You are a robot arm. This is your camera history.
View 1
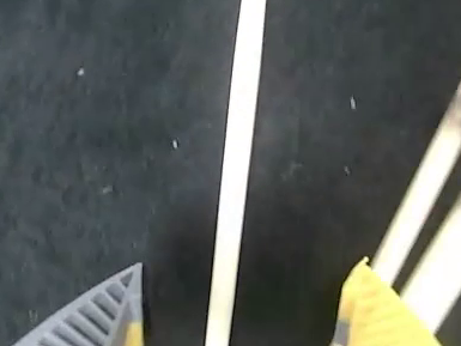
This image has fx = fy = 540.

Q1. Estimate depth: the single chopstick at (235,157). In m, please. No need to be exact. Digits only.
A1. 0.13

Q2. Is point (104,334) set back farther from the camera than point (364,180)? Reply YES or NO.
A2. NO

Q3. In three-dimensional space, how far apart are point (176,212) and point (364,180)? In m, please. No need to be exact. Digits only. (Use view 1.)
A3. 0.04

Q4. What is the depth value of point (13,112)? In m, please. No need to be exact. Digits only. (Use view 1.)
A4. 0.12

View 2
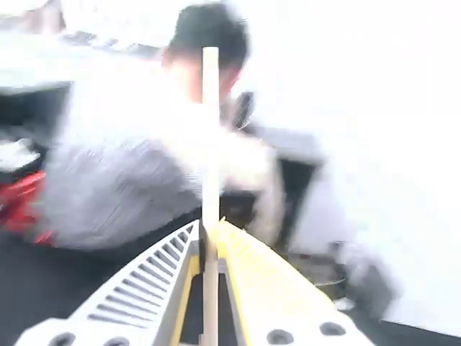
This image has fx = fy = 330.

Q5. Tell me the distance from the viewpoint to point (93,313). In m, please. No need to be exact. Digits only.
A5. 0.08

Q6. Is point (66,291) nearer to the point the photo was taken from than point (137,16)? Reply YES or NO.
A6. YES

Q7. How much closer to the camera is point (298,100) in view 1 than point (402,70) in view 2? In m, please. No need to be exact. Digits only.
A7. 0.93

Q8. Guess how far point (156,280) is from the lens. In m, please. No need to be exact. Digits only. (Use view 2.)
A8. 0.09

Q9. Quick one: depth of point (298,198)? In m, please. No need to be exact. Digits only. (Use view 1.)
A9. 0.13

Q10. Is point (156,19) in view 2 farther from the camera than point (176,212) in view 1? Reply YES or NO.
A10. YES

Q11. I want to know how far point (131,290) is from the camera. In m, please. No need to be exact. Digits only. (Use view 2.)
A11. 0.09

